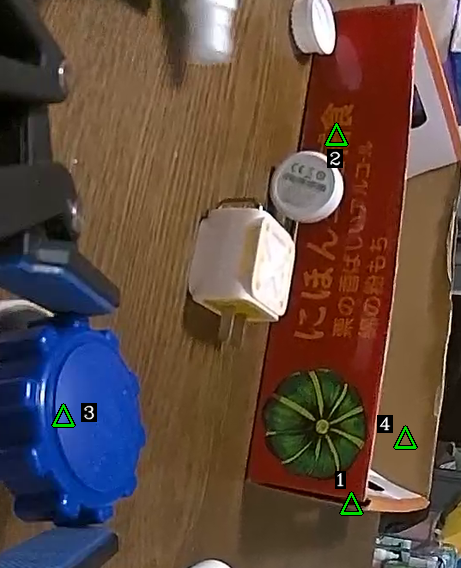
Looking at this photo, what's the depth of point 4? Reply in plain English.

Around 52.9 cm.

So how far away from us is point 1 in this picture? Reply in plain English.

The depth is 31.7 cm.

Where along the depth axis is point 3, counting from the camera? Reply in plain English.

Roughly 12.6 cm from the viewpoint.

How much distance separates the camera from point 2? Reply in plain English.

39.1 cm or so.

